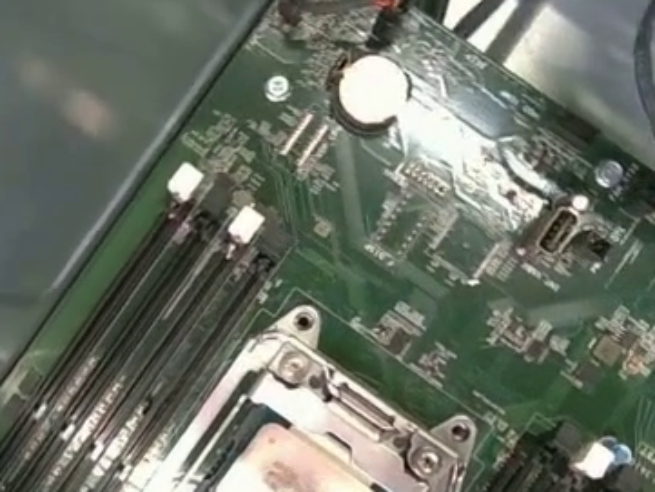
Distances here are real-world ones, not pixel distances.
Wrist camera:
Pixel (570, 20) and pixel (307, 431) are 153 mm apart.
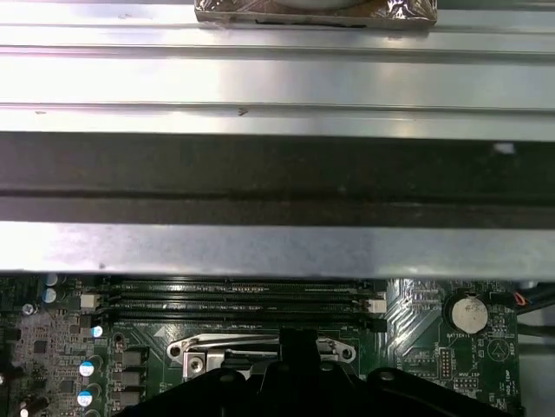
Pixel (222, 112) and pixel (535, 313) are 234 mm apart.
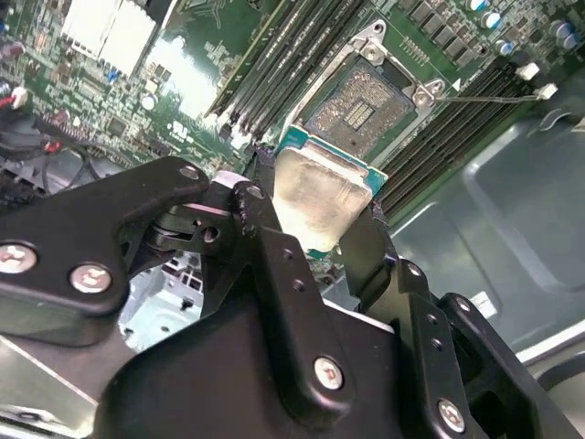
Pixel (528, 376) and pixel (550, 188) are 160 mm apart.
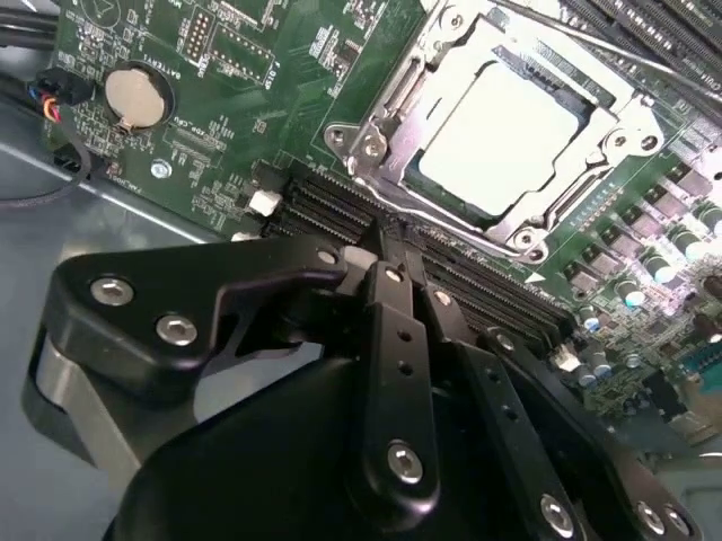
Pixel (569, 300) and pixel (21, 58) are 239 mm apart.
